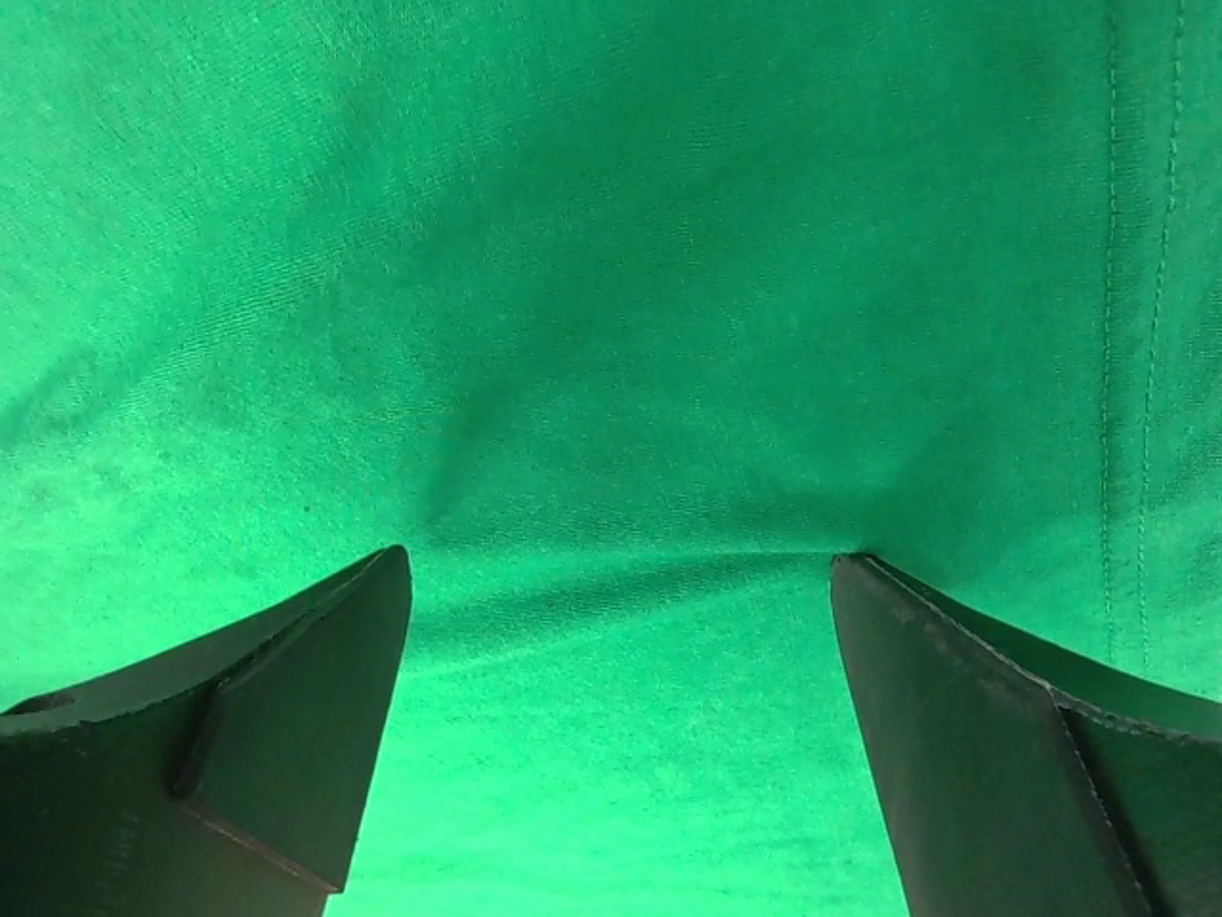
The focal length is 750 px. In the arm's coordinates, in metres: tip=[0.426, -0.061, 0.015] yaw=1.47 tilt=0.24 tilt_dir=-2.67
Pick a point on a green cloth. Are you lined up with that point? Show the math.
Green cloth: pixel (631, 306)
Spot straight below the gripper: (622, 542)
Error right in the image: about 0.003 m
Error up in the image: about 0.055 m
Image right, in the arm's axes = (cos(yaw), sin(yaw)) = (cos(1.47), sin(1.47)) = (0.101, 0.995)
Image up, in the arm's axes = (-sin(yaw), cos(yaw)) = (-0.995, 0.101)
Move = error right * image right + error up * image up = 0.003 * (0.101, 0.995) + 0.055 * (-0.995, 0.101) = (-0.054, 0.009) m
Goal = tip + move = (0.426, -0.061) + (-0.054, 0.009) = (0.372, -0.052) m
Distance to move = sqrt((-0.054)^2 + 0.009^2) = 0.055 m
Lined up (within 0.02 m)? 0.055 >= 0.02, so no
